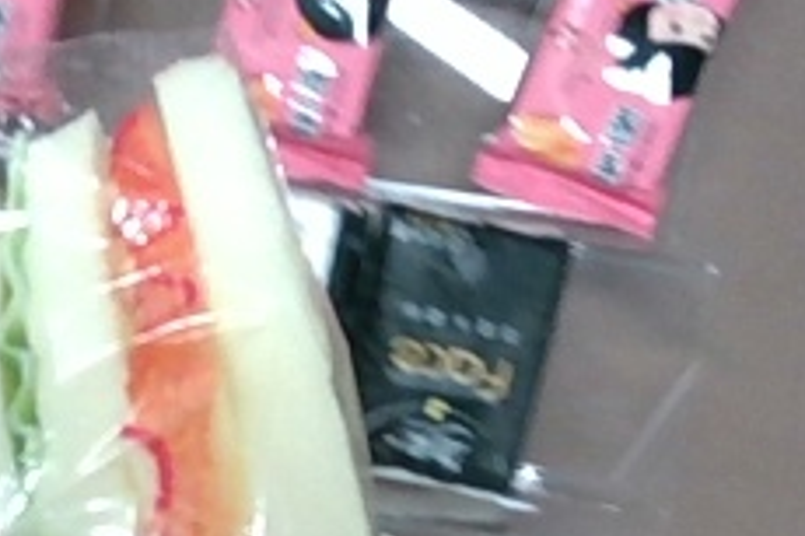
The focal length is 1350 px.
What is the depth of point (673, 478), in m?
0.482
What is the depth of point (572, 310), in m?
0.477
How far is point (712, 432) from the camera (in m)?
0.480
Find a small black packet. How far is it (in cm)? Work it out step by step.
Pixel: (449, 306)
Edge pixels: (409, 471), (458, 224)
Span in the image = sqrt((458 - 409)**2 + (471 - 224)**2) = 252 px
Actual span ~ 6.7 cm
Depth = focal length * actual span / span in the image = 1350 * 6.7 / 252 = 35.9 cm
